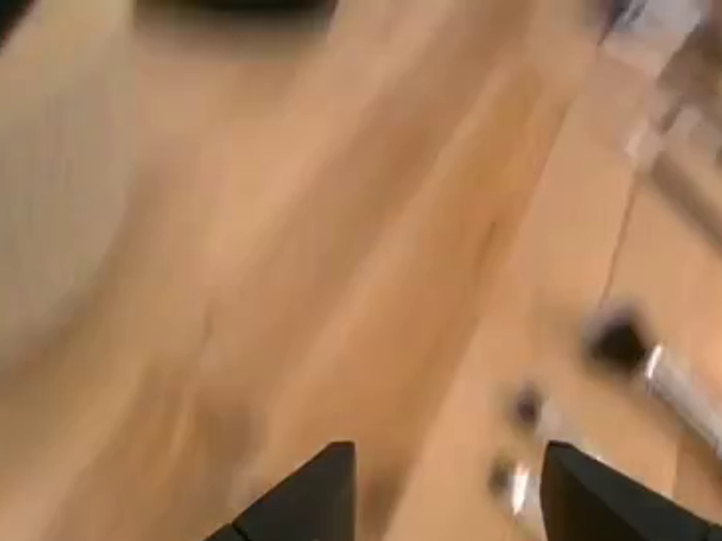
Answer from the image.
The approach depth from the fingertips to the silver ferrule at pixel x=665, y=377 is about 14.4 centimeters.
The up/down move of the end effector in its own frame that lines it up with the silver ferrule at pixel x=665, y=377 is 3.8 centimeters down.
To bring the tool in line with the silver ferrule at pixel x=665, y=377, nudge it right.
